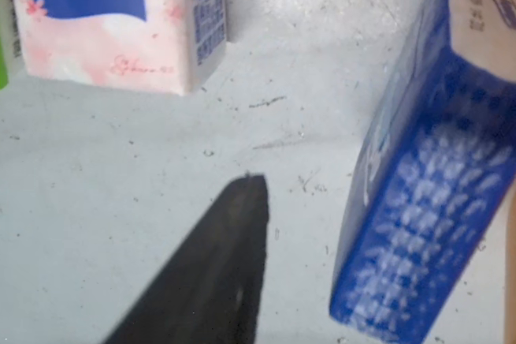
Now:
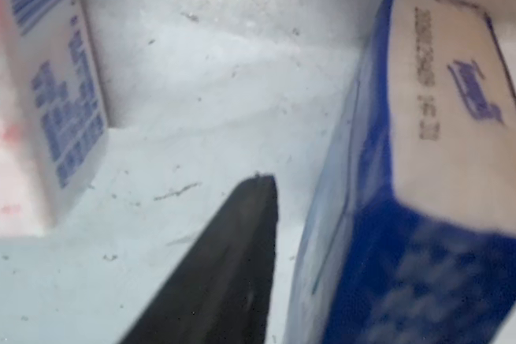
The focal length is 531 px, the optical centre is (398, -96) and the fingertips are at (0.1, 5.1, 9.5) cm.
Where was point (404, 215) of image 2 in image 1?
[457, 62]
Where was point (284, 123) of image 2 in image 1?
[356, 53]
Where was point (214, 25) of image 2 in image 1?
out of view
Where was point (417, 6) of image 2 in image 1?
out of view
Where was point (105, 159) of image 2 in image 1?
[219, 66]
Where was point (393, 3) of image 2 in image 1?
out of view
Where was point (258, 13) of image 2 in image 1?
out of view
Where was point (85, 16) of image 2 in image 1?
out of view
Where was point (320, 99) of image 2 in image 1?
[385, 36]
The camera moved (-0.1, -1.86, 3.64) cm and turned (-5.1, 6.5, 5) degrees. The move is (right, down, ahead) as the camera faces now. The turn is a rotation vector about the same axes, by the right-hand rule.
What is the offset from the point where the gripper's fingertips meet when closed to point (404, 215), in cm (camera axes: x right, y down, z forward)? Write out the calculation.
Match in image 1: (457, 62)
Lens distortion: small
With the camera's turn undone = (457, 62) rotated by (5.1, -6.5, -5) degrees = (407, 8)
Disparity in y = 8 − 215 = -207 px
Pixels from centre = 8 − (-96) = 104 px
Depth = (focal length × move down − pixels from centre × move ahead) ÷ disparity = (531 × (-1.86) − 104 × 3.64) ÷ (-207) = (-987.66 − 378.56) ÷ (-207) = -1366.22 ÷ (-207) = 6.6 cm
Right of the camera ≈ 0.1 cm
Down from the camera ≈ 3.6 cm
From the fingertips = (right, down, depth) − fingertips = (0.1, 3.6, 6.6) − (0.1, 5.1, 9.5) = (0.0, -1.5, -2.9) cm
Would the fingertips close on that exact spot? no
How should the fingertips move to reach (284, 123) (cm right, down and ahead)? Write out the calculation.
Match in image 1: (356, 53)
Lens distortion: small
With the camera's turn undone = (356, 53) rotated by (5.1, -6.5, -5) degrees = (307, 11)
Disparity in y = 11 − 123 = -112 px
Pixels from centre = 11 − (-96) = 107 px
Depth = (focal length × move down − pixels from centre × move ahead) ÷ disparity = (531 × (-1.86) − 107 × 3.64) ÷ (-112) = (-987.66 − 389.48) ÷ (-112) = -1377.14 ÷ (-112) = 12.3 cm
Right of the camera ≈ -2.6 cm
Down from the camera ≈ 4.7 cm
From the fingertips = (right, down, depth) − fingertips = (-2.6, 4.7, 12.3) − (0.1, 5.1, 9.5) = (-2.7, -0.4, 2.8) cm
Would the fingertips close on that exact spot? no
